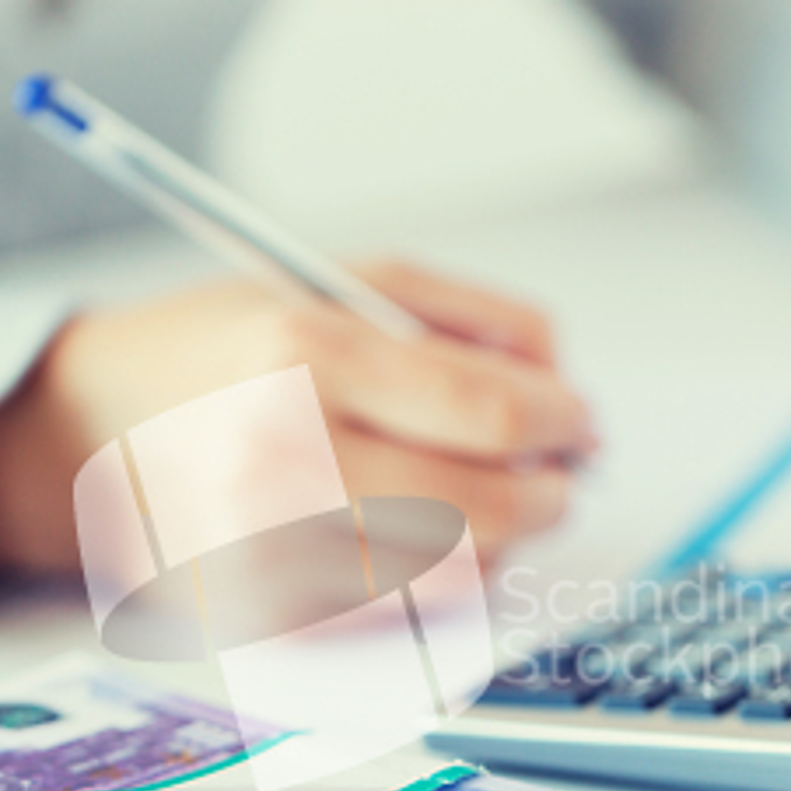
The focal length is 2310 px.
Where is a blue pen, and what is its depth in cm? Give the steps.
Pixel: (197, 201)
Edges: (19, 92), (418, 337)
Size in the image = √((418 - 19)² + (337 - 92)²) = 468 px
Actual size ≈ 9.4 cm
Distance = focal length × actual size / size in the image = 2310 × 9.4 / 468 = 46.4 cm
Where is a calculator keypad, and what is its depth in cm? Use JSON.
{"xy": [761, 652], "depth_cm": 39.9}
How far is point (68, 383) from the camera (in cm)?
52.3
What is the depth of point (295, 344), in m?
0.490
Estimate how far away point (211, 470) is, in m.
0.461
